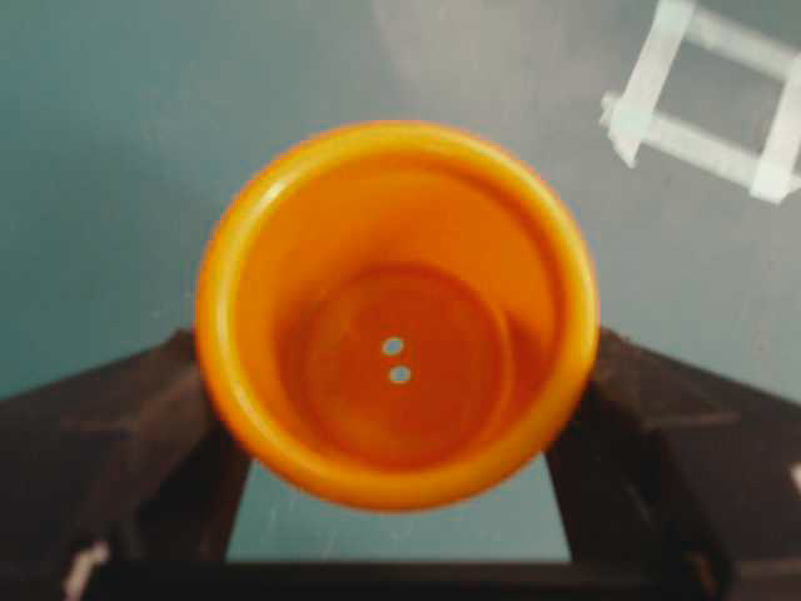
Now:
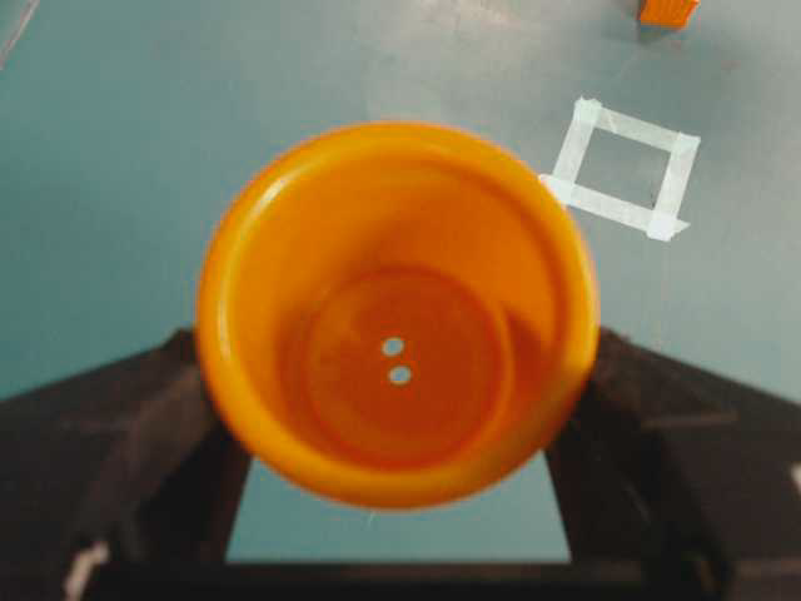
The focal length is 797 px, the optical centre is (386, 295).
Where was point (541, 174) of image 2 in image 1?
[607, 96]
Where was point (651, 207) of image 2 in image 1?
[756, 155]
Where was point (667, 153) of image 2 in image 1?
[779, 84]
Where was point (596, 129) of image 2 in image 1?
[684, 43]
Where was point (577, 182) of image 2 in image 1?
[657, 112]
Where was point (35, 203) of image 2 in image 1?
out of view
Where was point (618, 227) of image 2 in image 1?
[711, 178]
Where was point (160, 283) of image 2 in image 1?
[45, 208]
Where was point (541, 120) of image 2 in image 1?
[609, 23]
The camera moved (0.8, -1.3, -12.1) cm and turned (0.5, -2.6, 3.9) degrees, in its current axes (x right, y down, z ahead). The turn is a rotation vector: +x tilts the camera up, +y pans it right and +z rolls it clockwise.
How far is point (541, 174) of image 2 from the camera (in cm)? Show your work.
Same point in image 1: (607, 96)
Lens distortion: small
Without the rotation = (607, 96) rotated by (-0.5, 2.6, -3.9) degrees = (632, 85)
Parallax in x = 632 − 541 = 91 px
Pixels from centre = 632 − 386 = 246 px
Depth = (focal length × move right − pixels from centre × move ahead) ÷ parallax = (797 × 0.8 − 246 × (-12.1)) ÷ 91 = (637.6 − (-2976.6)) ÷ 91 = 3614.2 ÷ 91 = 39.7 cm
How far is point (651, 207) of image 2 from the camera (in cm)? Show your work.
Same point in image 1: (756, 155)
Lens distortion: small
Without the rotation = (756, 155) rotated by (-0.5, 2.6, -3.9) degrees = (790, 133)
Parallax in x = 790 − 651 = 139 px
Pixels from centre = 790 − 386 = 404 px
Depth = (focal length × move right − pixels from centre × move ahead) ÷ parallax = (797 × 0.8 − 404 × (-12.1)) ÷ 139 = (637.6 − (-4888.4)) ÷ 139 = 5526 ÷ 139 = 39.8 cm
